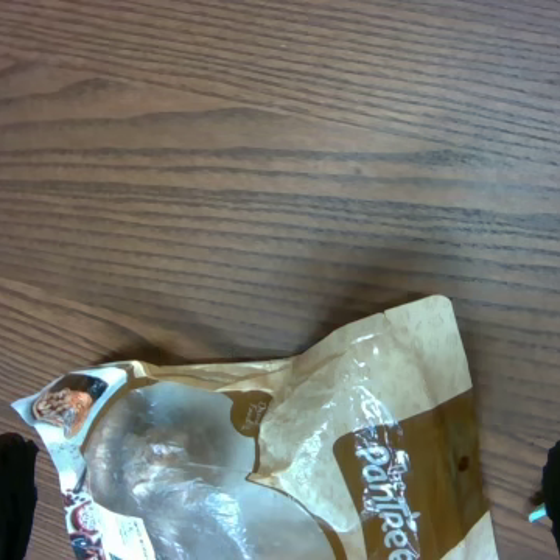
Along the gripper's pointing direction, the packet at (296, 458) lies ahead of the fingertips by 0.09 m.
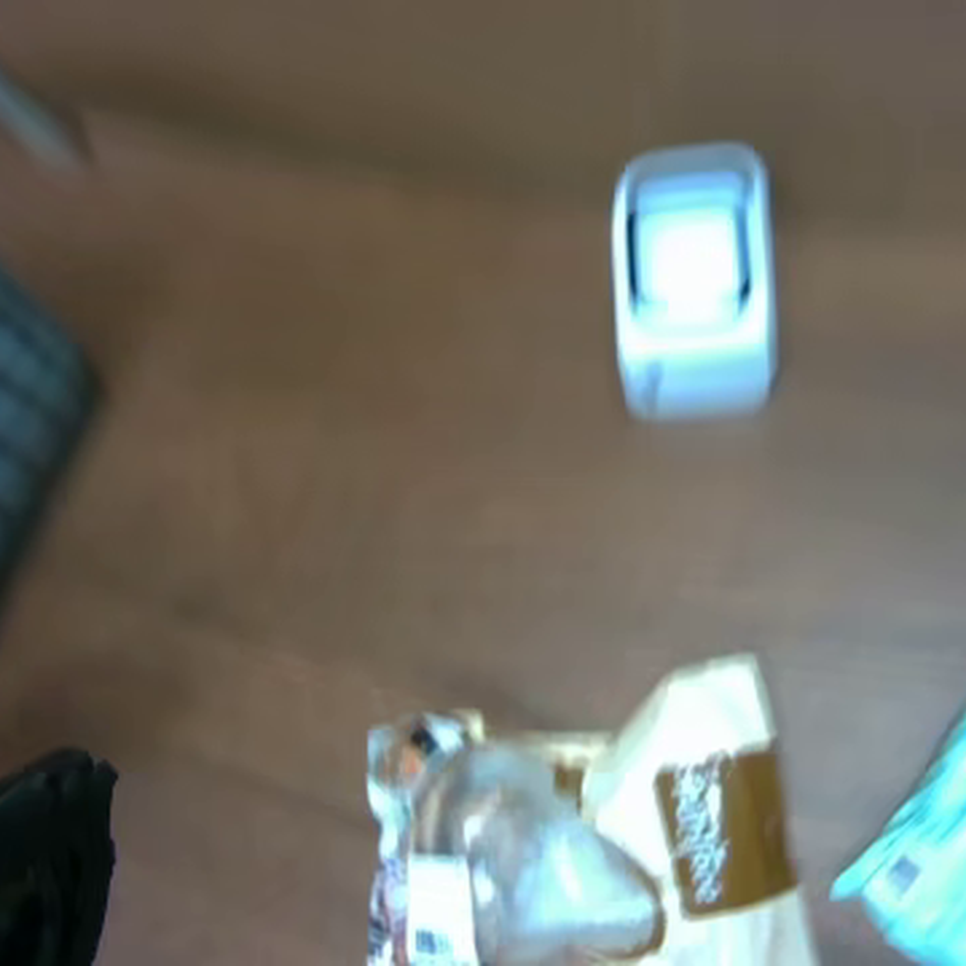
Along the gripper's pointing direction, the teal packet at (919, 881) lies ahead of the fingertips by 0.22 m.
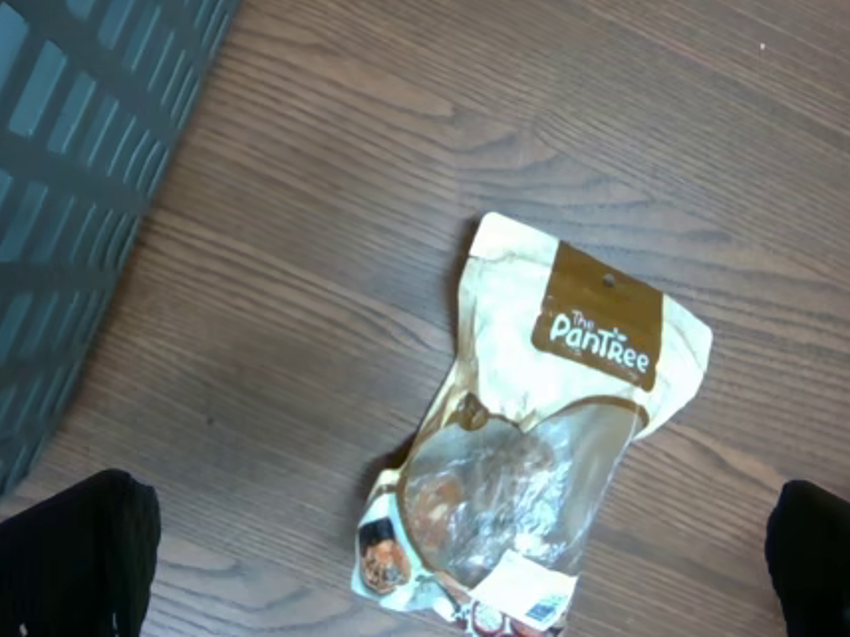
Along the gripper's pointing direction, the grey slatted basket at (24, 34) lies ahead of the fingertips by 0.10 m.
